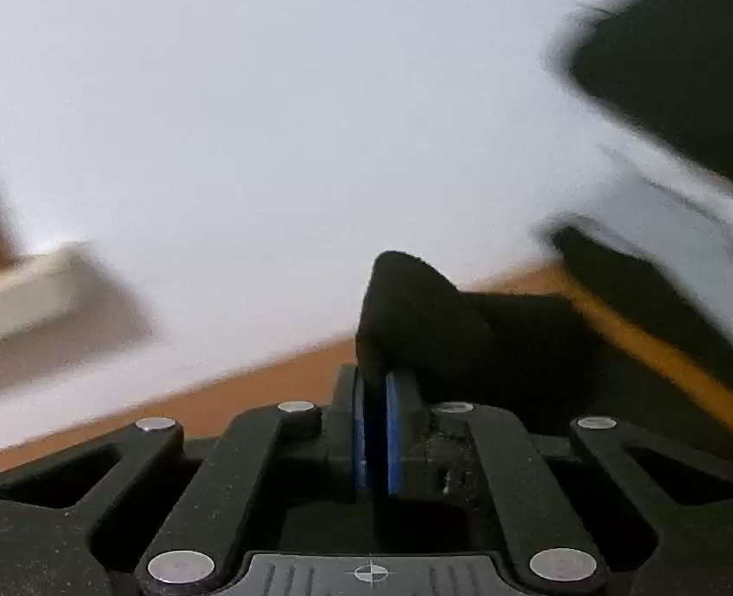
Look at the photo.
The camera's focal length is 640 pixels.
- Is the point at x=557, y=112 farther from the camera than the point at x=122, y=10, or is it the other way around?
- the point at x=557, y=112
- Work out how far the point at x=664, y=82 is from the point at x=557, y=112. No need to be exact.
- 86 millimetres
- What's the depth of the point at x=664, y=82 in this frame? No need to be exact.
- 279 millimetres
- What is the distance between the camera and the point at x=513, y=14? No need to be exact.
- 333 millimetres
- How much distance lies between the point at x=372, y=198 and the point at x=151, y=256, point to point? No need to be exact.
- 128 millimetres
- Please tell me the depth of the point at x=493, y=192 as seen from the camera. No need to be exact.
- 370 millimetres
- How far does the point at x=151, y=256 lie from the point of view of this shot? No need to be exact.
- 352 millimetres
